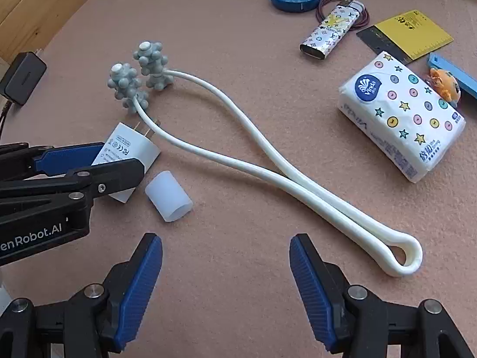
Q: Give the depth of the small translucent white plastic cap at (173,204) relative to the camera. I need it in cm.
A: 16.2 cm
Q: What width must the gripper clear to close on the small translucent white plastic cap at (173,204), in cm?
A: 2.0 cm
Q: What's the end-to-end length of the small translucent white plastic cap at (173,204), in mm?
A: 31 mm
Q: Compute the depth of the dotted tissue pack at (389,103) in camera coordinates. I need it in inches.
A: 5.3 in
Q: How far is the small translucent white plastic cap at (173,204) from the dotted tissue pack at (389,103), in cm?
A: 14.4 cm
